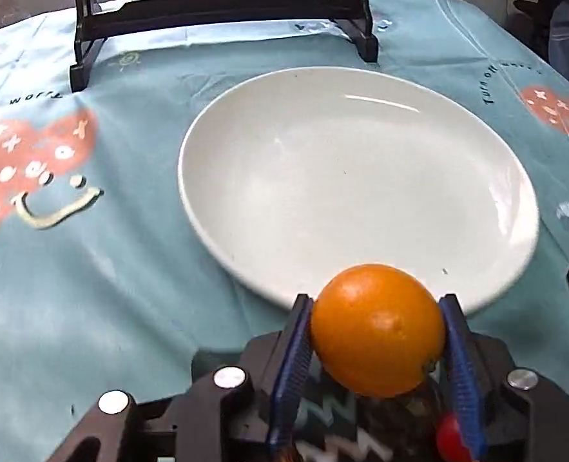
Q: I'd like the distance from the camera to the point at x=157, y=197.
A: Depth: 0.274 m.
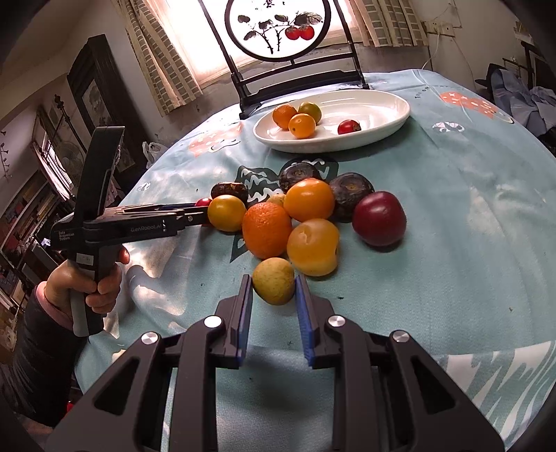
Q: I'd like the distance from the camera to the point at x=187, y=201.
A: Depth: 0.303 m.
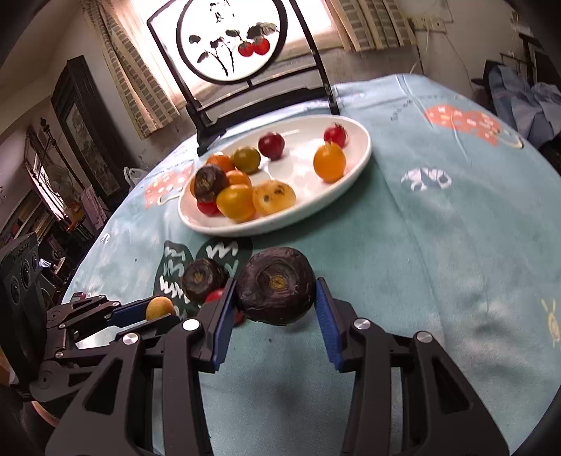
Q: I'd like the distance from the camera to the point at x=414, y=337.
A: Depth: 0.064 m.
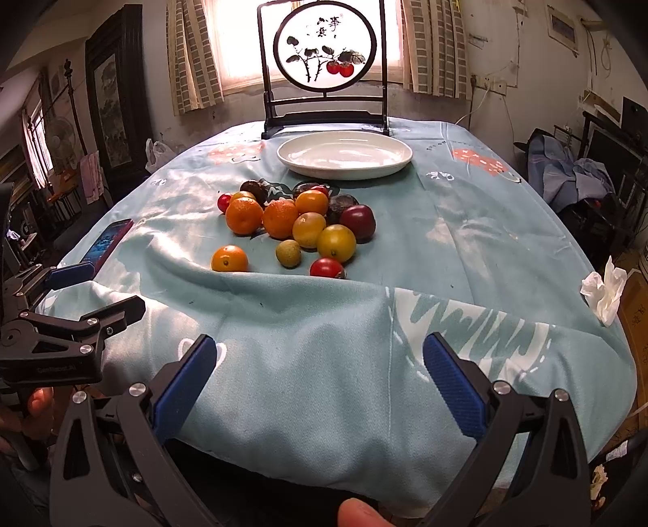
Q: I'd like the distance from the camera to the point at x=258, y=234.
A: Depth: 0.296 m.
